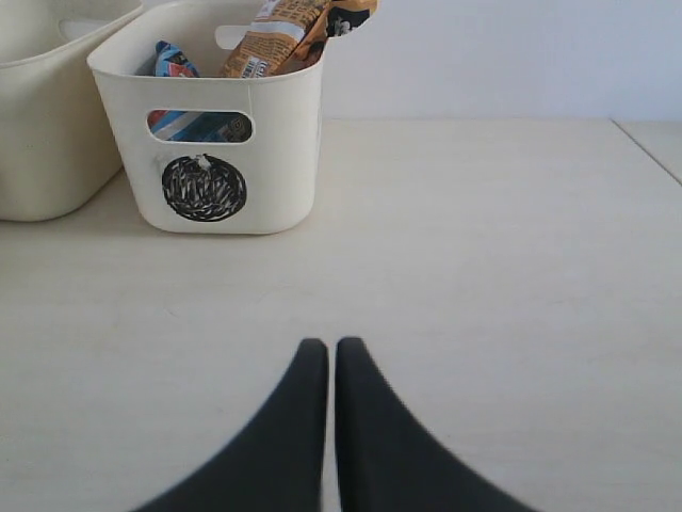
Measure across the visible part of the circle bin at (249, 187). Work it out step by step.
Real size ≈ 16.2 cm
Opposite edges: (110, 118), (320, 118)
Size in pixels = 320 − 110 = 210 px
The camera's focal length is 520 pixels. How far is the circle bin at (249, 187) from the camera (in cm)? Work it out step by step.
Depth = focal length × real size / size in pixels = 520 × 16.2 / 210 = 40.1 cm
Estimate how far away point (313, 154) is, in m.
0.458
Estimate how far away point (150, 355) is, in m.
0.349
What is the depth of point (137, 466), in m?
0.285
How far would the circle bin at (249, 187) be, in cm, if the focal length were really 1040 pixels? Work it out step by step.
Depth = focal length × real size / size in pixels = 1040 × 16.2 / 210 = 80.2 cm
